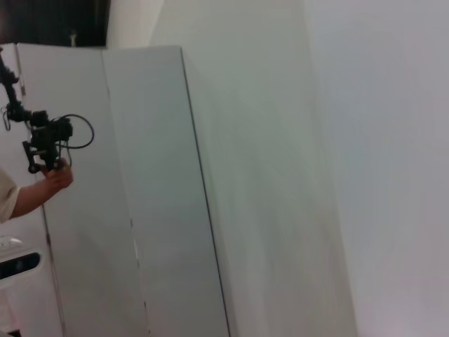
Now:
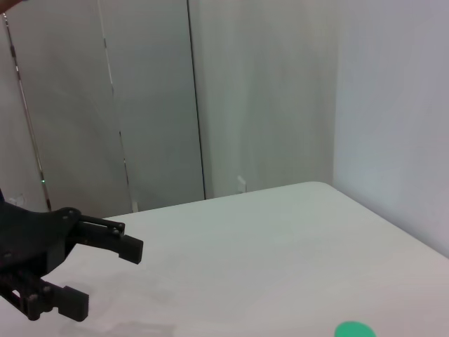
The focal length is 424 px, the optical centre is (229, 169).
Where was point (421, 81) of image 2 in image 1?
[412, 232]
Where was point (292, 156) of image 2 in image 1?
[315, 310]
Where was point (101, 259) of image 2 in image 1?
out of view
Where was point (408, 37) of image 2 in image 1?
[392, 197]
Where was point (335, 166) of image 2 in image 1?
[357, 316]
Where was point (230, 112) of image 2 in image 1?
[250, 269]
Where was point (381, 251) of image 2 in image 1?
out of view
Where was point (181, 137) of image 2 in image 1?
[205, 298]
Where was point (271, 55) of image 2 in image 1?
[281, 215]
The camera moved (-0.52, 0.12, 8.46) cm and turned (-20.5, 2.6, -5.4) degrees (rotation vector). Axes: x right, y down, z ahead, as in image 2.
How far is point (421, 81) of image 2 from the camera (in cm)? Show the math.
Same point in image 1: (412, 232)
Lens distortion: small
With the camera's turn undone = (412, 232) rotated by (20.5, -2.6, 5.4) degrees = (391, 95)
Shift in x = 391 − 421 = -30 px
Pixels from centre = 391 − 229 = 162 px
Depth = (focal length × move right − pixels from centre × move ahead) / shift = (424 × (-0.52) − 162 × 8.46) / (-30) = (-220.48 − 1370.52) / (-30) = -1591 / (-30) = 53.0 cm
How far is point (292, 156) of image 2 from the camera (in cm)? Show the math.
Same point in image 1: (315, 310)
Lens distortion: small
With the camera's turn undone = (315, 310) rotated by (20.5, -2.6, 5.4) degrees = (285, 159)
Shift in x = 285 − 292 = -7 px, too small to triangulate
Depth by eye ≈ 93.8 cm
